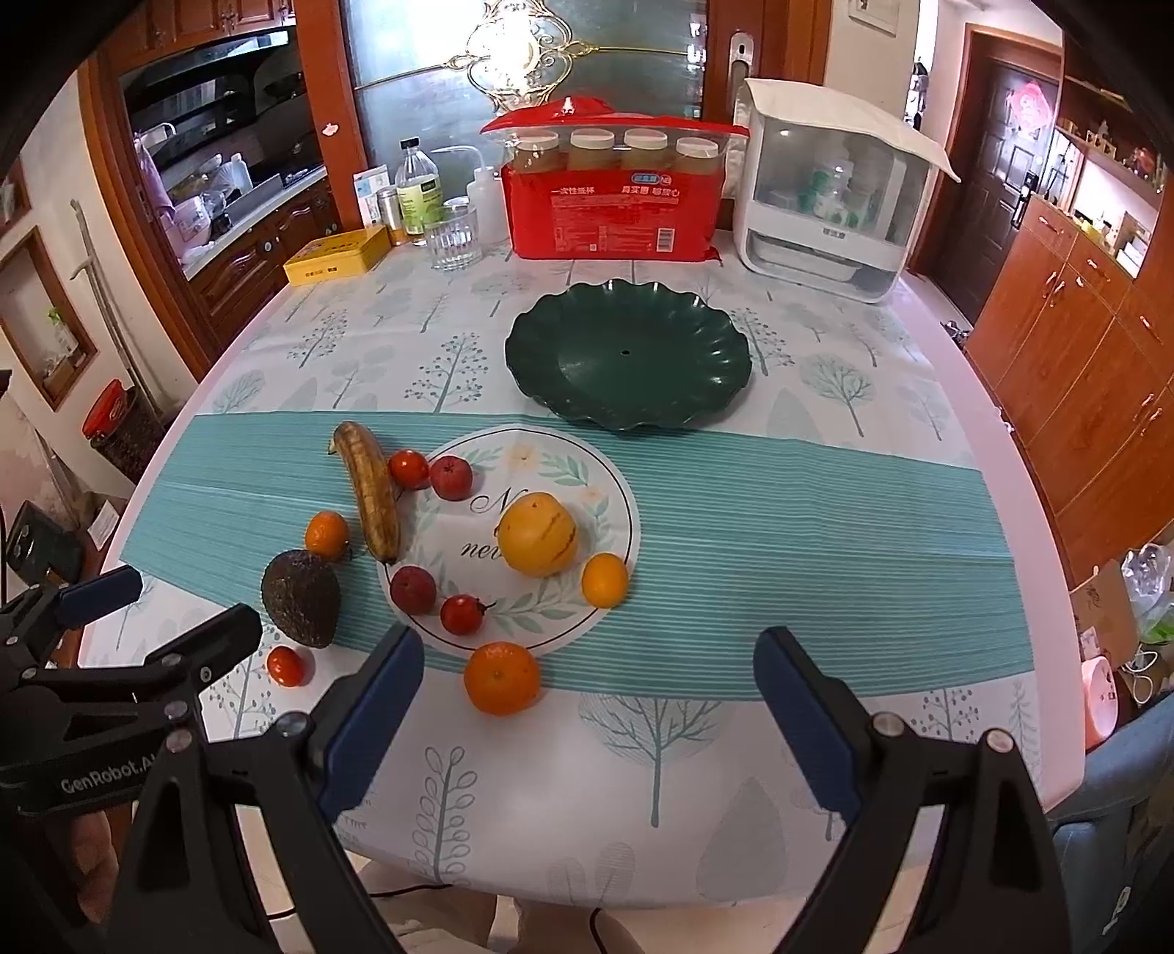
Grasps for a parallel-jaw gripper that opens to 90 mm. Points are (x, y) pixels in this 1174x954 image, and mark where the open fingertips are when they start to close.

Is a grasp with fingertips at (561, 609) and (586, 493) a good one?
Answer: No

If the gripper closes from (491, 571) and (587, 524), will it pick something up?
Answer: Yes

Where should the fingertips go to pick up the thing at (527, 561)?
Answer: [[487, 558], [591, 533]]

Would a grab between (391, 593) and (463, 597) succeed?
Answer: No

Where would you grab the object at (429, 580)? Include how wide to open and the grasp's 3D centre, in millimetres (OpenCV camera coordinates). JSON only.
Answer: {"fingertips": [[390, 622], [445, 569]], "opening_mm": 54, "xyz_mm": [-121, 64, 296]}

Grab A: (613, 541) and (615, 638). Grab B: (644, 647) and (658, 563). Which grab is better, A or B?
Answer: A

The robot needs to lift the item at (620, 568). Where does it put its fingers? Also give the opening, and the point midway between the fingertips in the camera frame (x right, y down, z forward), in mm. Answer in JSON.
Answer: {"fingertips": [[600, 633], [606, 545]], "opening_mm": 65, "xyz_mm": [10, 56, 299]}

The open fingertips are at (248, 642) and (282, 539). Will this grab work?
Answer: No

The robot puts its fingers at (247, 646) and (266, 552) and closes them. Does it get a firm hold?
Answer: No

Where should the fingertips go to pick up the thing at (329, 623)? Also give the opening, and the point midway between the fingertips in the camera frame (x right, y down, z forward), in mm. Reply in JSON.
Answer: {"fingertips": [[277, 645], [335, 551]], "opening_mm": 84, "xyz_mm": [-202, 66, 269]}

